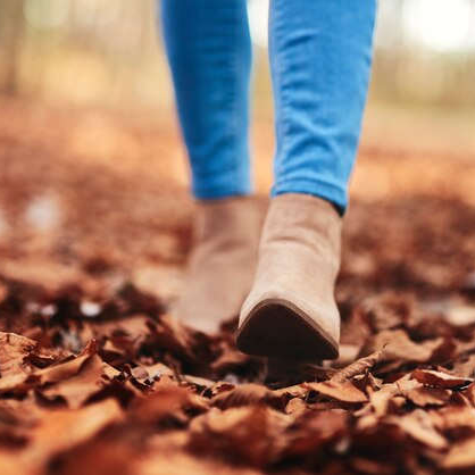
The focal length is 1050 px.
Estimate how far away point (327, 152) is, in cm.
105.2
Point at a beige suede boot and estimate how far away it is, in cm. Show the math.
Pixel: (294, 283)
Edge pixels: (284, 357), (307, 194)
Size in pixels = sqrt((307 - 284)^2 + (357 - 194)^2) = 165 px
True size: about 15.8 cm
Depth = focal length * true size / size in pixels = 1050 * 15.8 / 165 = 100.5 cm
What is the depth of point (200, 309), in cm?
128.9
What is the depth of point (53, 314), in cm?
124.8
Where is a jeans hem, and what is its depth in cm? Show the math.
Pixel: (315, 191)
Edge pixels: (274, 185), (347, 199)
Size in pixels = sqrt((347 - 274)^2 + (199 - 185)^2) = 74 px
True size: about 7.5 cm
Depth = focal length * true size / size in pixels = 1050 * 7.5 / 74 = 106.4 cm
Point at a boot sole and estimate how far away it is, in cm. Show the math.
Pixel: (283, 333)
Edge pixels: (242, 323), (338, 346)
Size in pixels = sqrt((338 - 242)^2 + (346 - 323)^2) = 99 px
True size: about 9.2 cm
Depth = focal length * true size / size in pixels = 1050 * 9.2 / 99 = 97.6 cm
